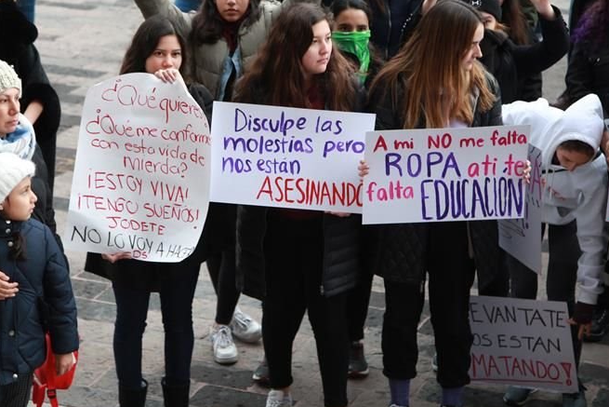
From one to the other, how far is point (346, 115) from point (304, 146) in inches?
7.9

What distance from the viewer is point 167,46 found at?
4985mm

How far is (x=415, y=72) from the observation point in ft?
16.3

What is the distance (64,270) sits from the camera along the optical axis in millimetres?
4464

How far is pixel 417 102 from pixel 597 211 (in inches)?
33.5

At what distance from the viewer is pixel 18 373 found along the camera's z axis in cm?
437

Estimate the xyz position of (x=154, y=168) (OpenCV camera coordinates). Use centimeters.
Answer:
(-56, -13, 508)

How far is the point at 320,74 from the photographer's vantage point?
16.5 ft

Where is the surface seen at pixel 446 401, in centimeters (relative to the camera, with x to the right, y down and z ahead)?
(55, 77, 528)

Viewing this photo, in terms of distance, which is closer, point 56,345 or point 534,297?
point 56,345

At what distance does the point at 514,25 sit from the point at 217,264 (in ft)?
5.86

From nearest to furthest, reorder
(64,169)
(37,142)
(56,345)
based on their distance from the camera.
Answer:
(56,345), (37,142), (64,169)

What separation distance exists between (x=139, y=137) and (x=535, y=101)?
5.36 feet

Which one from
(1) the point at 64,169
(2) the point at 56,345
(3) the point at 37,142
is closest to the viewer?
(2) the point at 56,345

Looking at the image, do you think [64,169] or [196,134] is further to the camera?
[64,169]

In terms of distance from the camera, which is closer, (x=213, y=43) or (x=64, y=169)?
(x=213, y=43)

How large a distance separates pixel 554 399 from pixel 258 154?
1.71 m

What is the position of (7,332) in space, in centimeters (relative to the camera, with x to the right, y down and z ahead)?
(-96, 42, 434)

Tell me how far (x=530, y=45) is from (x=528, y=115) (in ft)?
2.82

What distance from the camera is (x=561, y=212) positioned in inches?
211

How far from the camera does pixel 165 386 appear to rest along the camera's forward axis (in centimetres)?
525

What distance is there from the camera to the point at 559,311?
532 cm

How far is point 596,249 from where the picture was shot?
5.21 m
